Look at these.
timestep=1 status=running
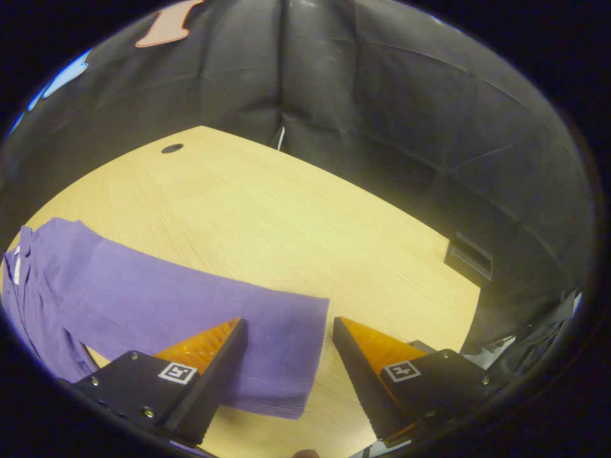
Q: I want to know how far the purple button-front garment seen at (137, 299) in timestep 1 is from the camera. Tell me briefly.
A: 125 mm or so.
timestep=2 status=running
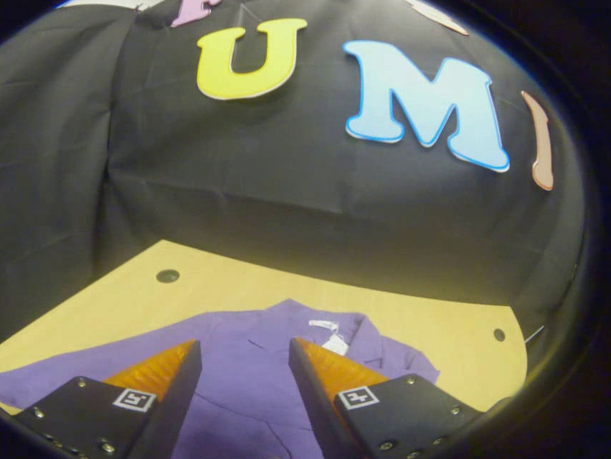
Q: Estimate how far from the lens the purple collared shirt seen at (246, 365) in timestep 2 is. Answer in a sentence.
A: The purple collared shirt seen at (246, 365) in timestep 2 sits about 260 mm away.
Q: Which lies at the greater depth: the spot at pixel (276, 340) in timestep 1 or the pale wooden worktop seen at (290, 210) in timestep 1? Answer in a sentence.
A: The pale wooden worktop seen at (290, 210) in timestep 1, it's more distant.
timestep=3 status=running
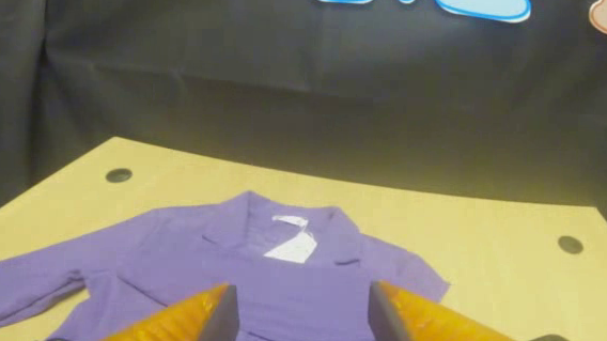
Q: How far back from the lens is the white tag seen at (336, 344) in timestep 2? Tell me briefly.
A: Roughly 333 mm from the viewpoint.
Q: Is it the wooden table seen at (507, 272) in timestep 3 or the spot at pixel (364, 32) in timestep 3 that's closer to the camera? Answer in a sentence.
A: The wooden table seen at (507, 272) in timestep 3 is closest.
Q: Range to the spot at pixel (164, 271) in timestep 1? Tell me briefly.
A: Depth: 154 mm.
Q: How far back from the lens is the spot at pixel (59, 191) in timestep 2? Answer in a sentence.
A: I'd say 473 mm.
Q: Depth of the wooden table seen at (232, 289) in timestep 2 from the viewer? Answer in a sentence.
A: Its depth is about 430 mm.
